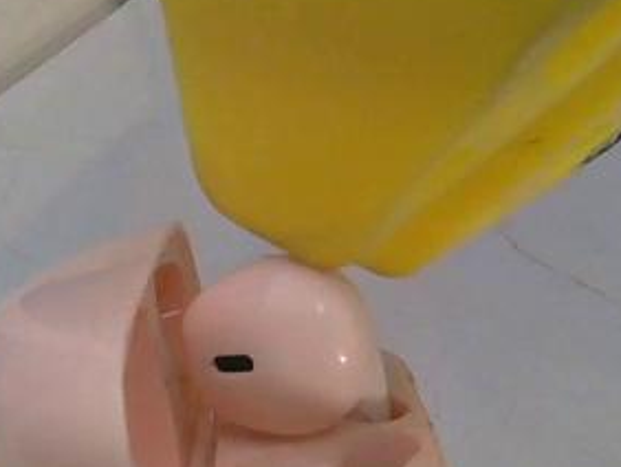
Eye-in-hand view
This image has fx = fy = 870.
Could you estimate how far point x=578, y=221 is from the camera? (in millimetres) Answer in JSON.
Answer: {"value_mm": 384}
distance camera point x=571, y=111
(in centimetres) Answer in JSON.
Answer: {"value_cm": 8.6}
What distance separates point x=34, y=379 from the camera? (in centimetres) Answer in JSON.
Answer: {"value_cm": 6.5}
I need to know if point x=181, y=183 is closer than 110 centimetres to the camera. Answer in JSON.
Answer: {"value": true}
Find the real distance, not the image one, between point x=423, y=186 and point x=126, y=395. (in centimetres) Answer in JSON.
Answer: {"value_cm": 2.7}
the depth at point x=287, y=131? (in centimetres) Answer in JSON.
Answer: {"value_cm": 6.3}
